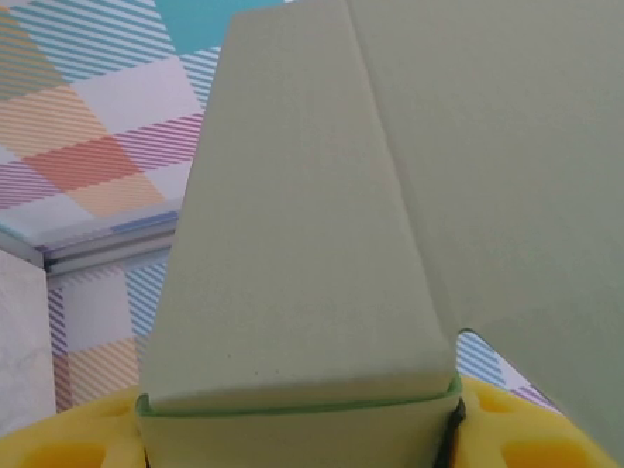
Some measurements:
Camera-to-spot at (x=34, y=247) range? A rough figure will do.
685 millimetres
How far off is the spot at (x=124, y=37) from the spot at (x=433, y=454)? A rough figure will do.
388 millimetres
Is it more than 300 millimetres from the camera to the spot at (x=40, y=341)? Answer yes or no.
yes
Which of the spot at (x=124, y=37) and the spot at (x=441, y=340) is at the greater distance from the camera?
the spot at (x=124, y=37)
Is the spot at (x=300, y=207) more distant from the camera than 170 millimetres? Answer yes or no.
no
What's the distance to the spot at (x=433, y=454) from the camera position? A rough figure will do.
69 millimetres
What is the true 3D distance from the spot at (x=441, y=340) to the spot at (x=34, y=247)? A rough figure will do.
717 millimetres
